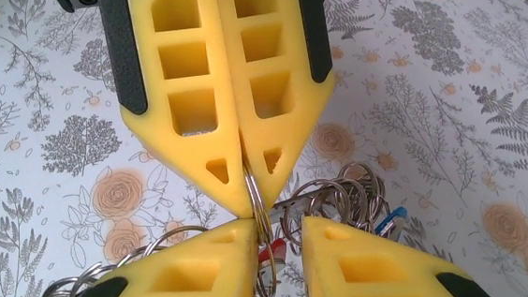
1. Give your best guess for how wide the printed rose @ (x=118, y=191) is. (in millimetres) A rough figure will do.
38
